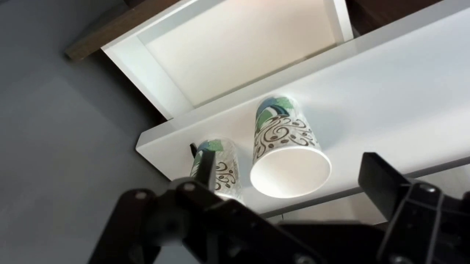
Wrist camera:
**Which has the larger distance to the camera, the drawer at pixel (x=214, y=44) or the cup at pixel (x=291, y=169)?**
The drawer

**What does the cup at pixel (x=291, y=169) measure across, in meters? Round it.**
0.07 meters

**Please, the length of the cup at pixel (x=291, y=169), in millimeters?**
116 millimeters

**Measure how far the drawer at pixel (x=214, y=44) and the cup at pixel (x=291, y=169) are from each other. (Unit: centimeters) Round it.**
27 centimeters

